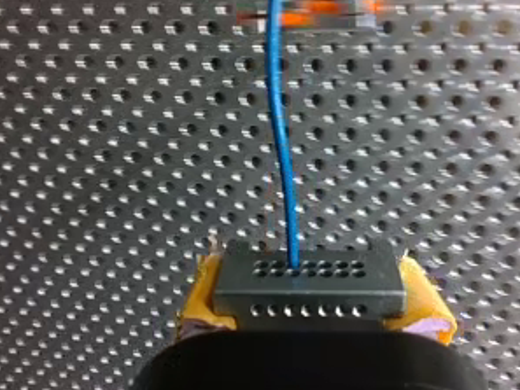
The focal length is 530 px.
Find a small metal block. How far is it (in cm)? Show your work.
Pixel: (344, 285)
Opposite edges: (217, 284), (401, 284)
Apparent size = 401 − 217 = 184 px
Real size ≈ 4.0 cm
Depth = focal length × real size ÷ apparent size = 530 × 4.0 ÷ 184 = 11.5 cm
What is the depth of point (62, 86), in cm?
33.0
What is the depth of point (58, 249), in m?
0.383
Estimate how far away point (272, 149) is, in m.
0.328
